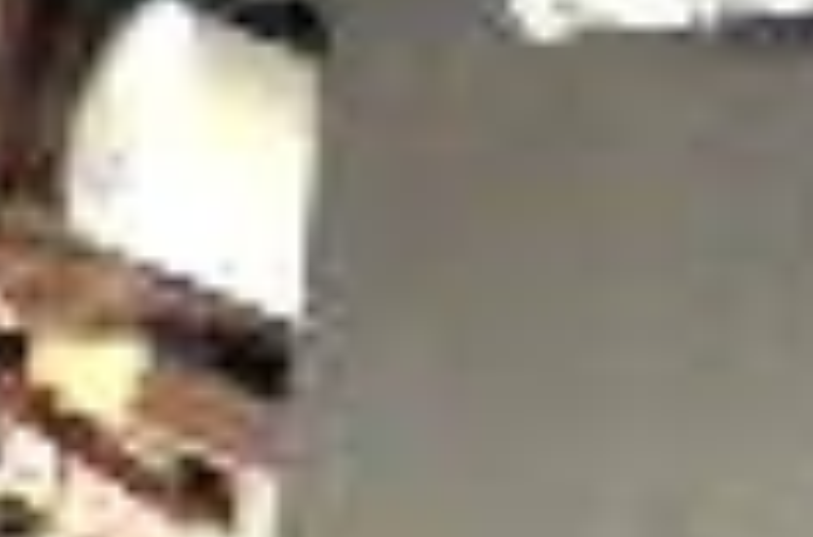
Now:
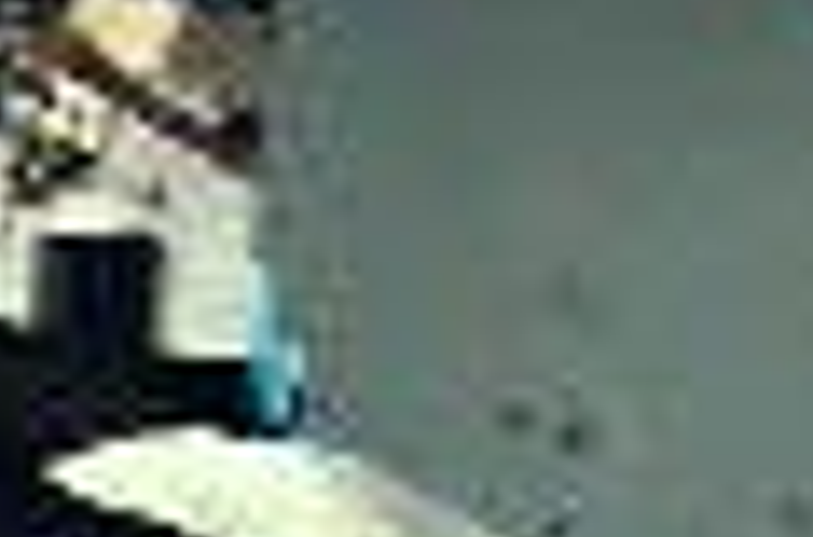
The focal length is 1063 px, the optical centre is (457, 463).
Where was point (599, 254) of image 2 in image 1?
[703, 499]
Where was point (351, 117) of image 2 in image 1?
[396, 401]
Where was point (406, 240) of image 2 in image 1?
[470, 518]
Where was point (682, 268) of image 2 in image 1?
[801, 498]
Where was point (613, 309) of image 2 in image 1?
out of view
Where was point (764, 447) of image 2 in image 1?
out of view
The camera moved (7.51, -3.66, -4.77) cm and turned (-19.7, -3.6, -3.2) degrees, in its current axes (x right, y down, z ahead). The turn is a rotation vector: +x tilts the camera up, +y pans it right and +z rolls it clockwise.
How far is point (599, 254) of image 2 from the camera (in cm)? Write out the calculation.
Same point in image 1: (703, 499)
Lens distortion: small
Corrected for the turn = (703, 499) rotated by (19.7, 3.6, 3.2) degrees = (797, 137)
Parallax in x = 797 − 599 = 198 px
Pixels from centre = 797 − 457 = 340 px
Depth = (focal length × move right − pixels from centre × move ahead) / parallax = (1063 × 7.51 − 340 × (-4.77)) / 198 = (7983.13 − (-1621.8)) / 198 = 9604.93 / 198 = 48.5 cm
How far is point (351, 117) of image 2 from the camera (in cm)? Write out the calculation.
Same point in image 1: (396, 401)
Lens distortion: too large to triangulate
Depth by eye ≈ 62.7 cm
